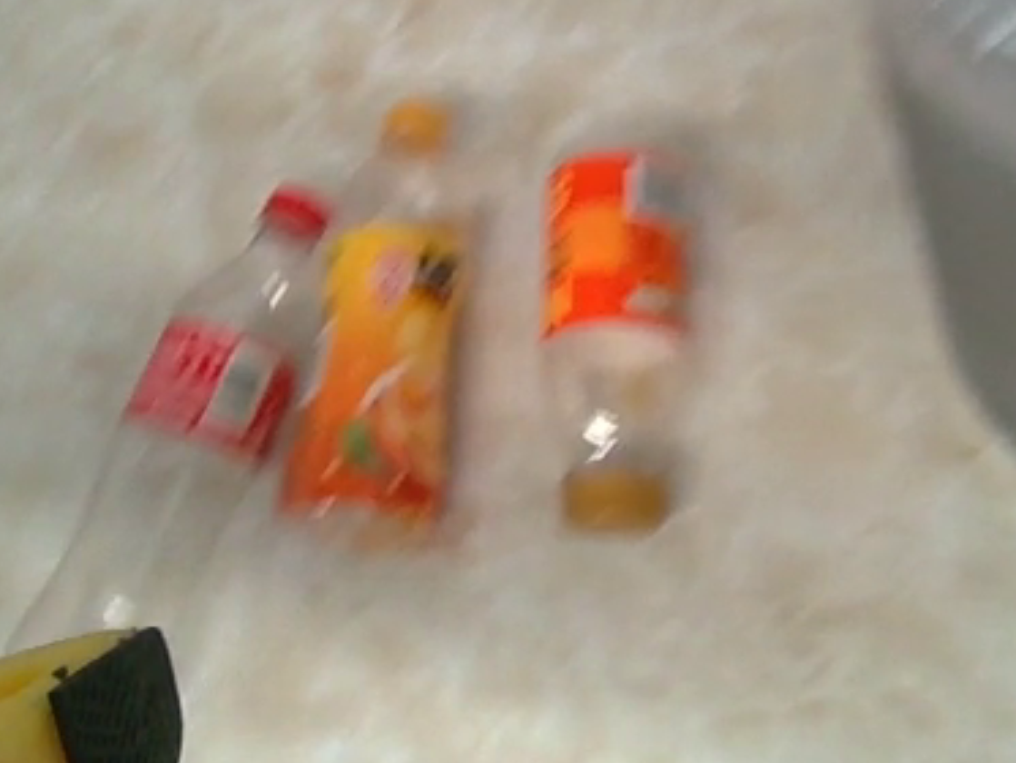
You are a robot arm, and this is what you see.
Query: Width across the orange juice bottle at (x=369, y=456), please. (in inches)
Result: approximately 2.1 inches
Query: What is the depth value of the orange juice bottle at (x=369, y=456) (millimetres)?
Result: approximately 412 millimetres
